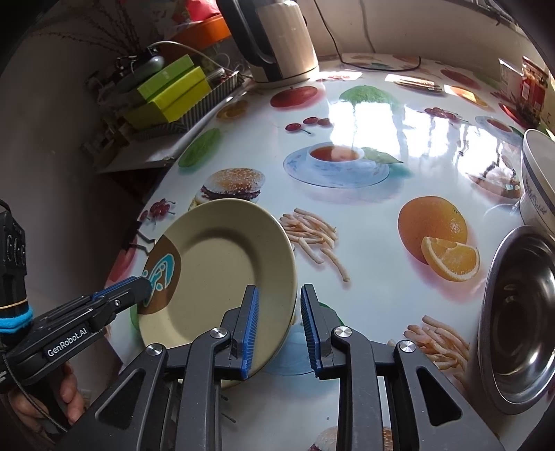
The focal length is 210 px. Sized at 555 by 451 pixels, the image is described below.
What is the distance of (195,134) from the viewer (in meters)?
0.387

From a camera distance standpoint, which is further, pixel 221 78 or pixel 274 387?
pixel 221 78

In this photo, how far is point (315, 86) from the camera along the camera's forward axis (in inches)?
11.90

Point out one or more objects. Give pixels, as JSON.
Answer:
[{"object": "steel bowl", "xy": [517, 319]}]

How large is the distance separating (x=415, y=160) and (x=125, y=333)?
1.222ft

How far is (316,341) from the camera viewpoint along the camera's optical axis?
0.242ft

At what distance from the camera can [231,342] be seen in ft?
0.246

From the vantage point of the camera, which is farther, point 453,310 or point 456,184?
point 456,184

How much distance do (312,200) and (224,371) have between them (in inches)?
6.17

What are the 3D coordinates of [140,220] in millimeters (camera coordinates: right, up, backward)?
(-209, 24, -279)

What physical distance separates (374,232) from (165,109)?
17.98 inches

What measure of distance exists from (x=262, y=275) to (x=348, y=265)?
0.063 meters

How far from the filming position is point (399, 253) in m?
0.139

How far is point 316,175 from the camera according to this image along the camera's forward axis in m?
0.200

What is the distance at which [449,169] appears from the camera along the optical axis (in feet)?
0.499

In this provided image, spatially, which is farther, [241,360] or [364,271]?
[364,271]

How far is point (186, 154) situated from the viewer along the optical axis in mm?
316

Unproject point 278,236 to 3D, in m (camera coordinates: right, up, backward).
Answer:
(0.001, 0.000, -0.138)
